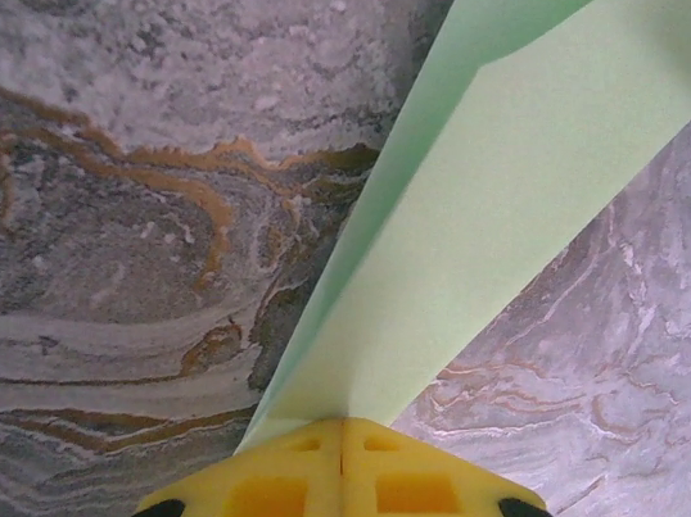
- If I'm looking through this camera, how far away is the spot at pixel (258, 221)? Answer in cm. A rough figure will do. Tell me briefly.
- In this image, the depth of the spot at pixel (258, 221) is roughly 7 cm.
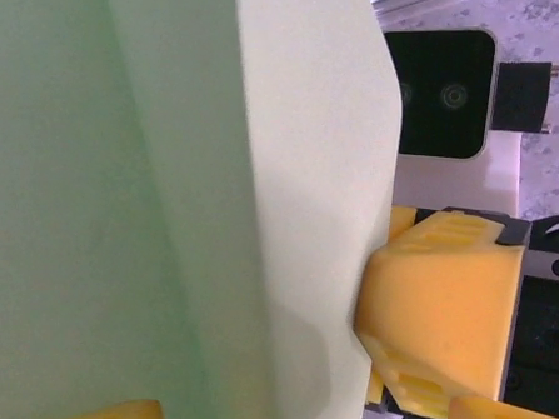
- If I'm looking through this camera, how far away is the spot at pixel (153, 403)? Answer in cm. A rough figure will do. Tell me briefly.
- In this image, the depth of the spot at pixel (153, 403) is roughly 9 cm.
